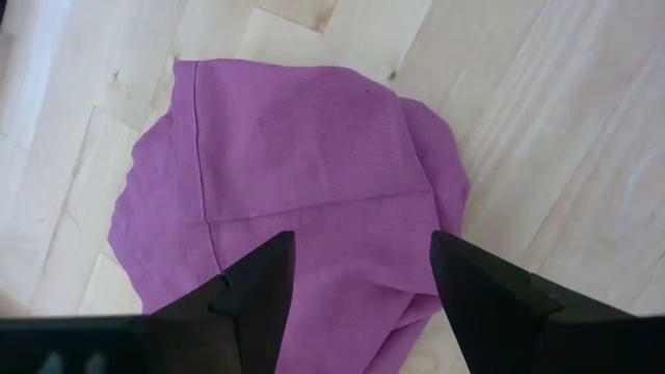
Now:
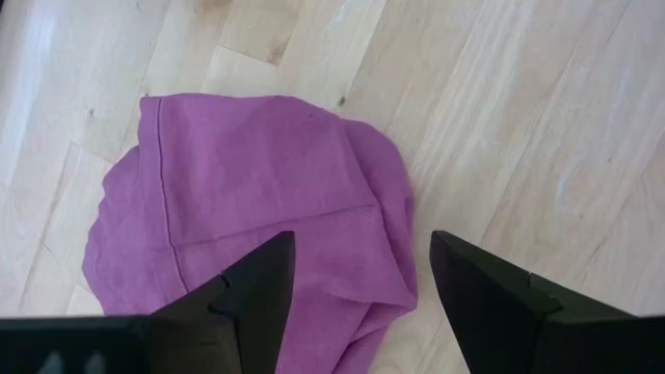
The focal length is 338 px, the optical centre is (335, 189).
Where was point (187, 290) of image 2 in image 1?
[221, 269]
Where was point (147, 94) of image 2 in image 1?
[176, 57]
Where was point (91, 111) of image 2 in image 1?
[116, 74]
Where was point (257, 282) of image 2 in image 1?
on the gripper
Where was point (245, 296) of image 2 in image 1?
on the gripper
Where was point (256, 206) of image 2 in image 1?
[298, 185]
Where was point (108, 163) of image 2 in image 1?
[134, 131]
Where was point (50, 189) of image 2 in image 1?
[72, 155]
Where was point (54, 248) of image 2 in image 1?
[77, 216]
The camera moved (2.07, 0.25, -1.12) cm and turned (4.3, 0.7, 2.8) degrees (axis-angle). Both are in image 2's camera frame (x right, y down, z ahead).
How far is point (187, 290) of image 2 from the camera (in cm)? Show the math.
Same point in image 1: (221, 269)
Lens distortion: small
With the camera's turn undone = (221, 269) rotated by (-4.3, -0.7, -2.8) degrees = (219, 302)
Disparity in x = 219 - 187 = 32 px
Pixels from centre = 219 - 335 = -116 px
Depth = (focal length * move right - pixels from centre * move ahead) / disparity = (338 * 2.07 - (-116) * (-1.12)) / 32 = (699.66 - 129.92) / 32 = 569.74 / 32 = 17.8 cm
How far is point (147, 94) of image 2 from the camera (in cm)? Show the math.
Same point in image 1: (176, 57)
Lens distortion: small
With the camera's turn undone = (176, 57) rotated by (-4.3, -0.7, -2.8) degrees = (169, 93)
Disparity in x = 169 - 147 = 22 px
Pixels from centre = 169 - 335 = -166 px
Depth = (focal length * move right - pixels from centre * move ahead) / disparity = (338 * 2.07 - (-166) * (-1.12)) / 22 = (699.66 - 185.92) / 22 = 513.74 / 22 = 23.4 cm
